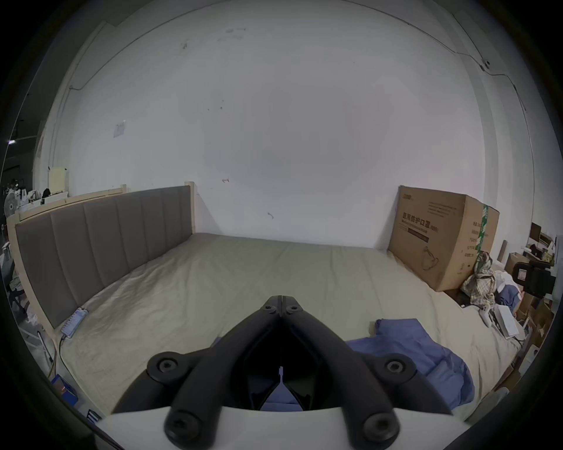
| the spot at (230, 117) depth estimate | 0.966m. |
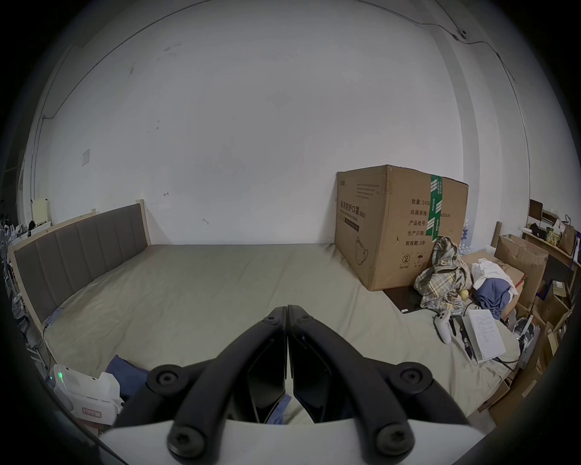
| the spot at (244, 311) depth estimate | 0.531m. |
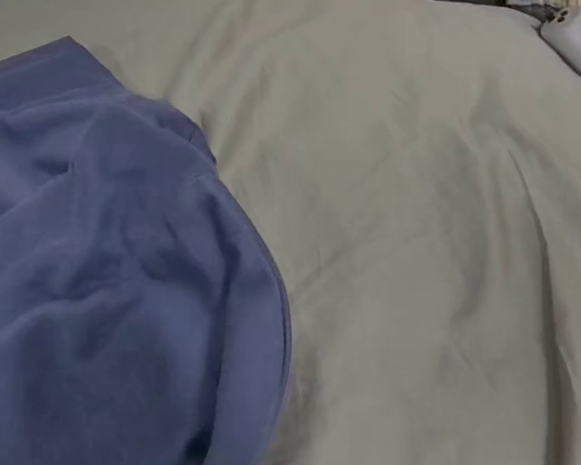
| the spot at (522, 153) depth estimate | 0.217m. |
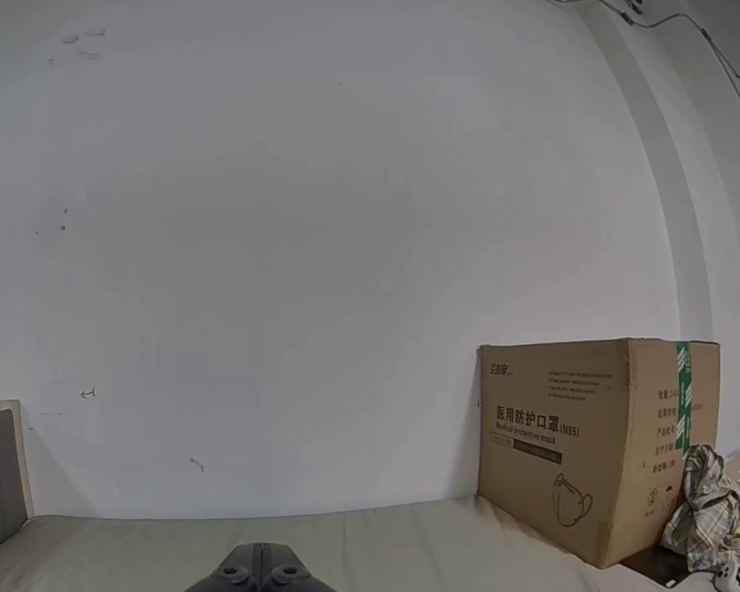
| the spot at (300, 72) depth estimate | 1.282m. |
